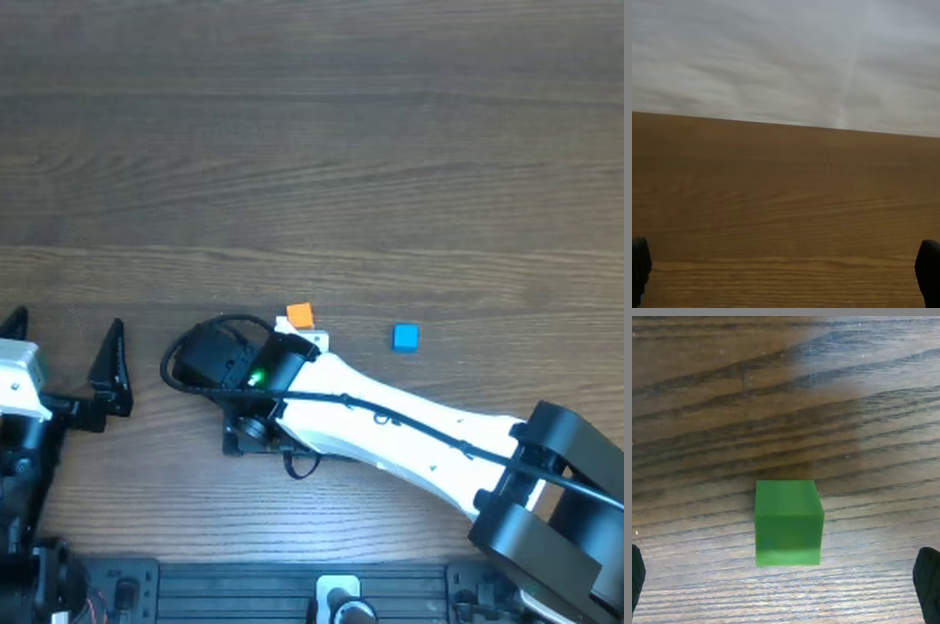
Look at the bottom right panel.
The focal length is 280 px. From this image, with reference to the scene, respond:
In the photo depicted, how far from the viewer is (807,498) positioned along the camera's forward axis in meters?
0.113

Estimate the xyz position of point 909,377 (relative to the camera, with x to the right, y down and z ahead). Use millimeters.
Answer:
(48, -36, 110)

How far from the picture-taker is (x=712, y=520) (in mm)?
132

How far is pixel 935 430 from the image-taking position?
12.0 centimetres

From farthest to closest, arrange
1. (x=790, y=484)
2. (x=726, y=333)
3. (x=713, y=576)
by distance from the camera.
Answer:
(x=713, y=576)
(x=790, y=484)
(x=726, y=333)

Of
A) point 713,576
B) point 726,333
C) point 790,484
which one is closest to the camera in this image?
point 726,333

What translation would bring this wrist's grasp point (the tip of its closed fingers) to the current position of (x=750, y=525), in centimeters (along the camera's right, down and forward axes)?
(-1.5, -0.5, 3.6)

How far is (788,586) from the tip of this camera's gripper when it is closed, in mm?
64

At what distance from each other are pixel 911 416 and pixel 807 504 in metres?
0.056

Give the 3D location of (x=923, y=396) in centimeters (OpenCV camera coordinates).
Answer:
(5.5, -2.9, 11.3)

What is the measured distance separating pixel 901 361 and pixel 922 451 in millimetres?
40

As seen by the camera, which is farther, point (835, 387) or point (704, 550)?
point (704, 550)

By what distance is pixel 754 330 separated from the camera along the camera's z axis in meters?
0.099

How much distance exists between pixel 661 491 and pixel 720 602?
0.075 meters

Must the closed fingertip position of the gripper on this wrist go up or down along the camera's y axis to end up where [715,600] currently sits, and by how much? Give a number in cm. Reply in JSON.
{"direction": "down", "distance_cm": 4.2}

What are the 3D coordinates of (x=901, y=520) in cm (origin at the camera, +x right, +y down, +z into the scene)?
(5.7, 2.5, 13.9)

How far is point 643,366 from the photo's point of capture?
0.101 metres

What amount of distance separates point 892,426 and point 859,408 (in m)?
0.017

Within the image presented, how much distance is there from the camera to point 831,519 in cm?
13.6

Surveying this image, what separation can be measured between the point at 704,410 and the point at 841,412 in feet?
0.180

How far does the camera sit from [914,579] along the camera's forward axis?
3.90 inches

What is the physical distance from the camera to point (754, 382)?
10.7cm

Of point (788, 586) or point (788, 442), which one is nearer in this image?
point (788, 442)

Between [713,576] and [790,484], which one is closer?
[790,484]

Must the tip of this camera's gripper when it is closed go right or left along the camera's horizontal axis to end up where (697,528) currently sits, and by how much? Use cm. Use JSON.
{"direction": "left", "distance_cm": 4.0}

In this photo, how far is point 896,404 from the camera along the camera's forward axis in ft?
0.374

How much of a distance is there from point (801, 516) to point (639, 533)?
8.3 cm
